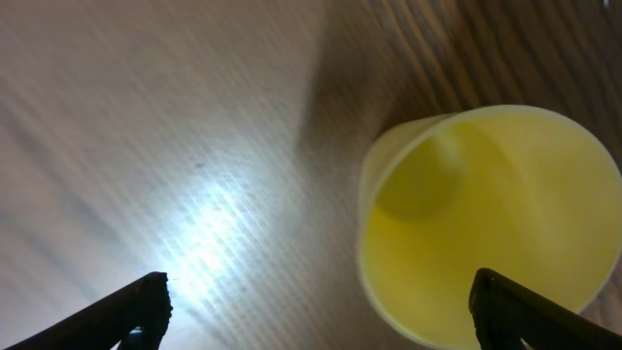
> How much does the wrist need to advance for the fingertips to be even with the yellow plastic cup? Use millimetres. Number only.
76
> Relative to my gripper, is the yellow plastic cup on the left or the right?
right
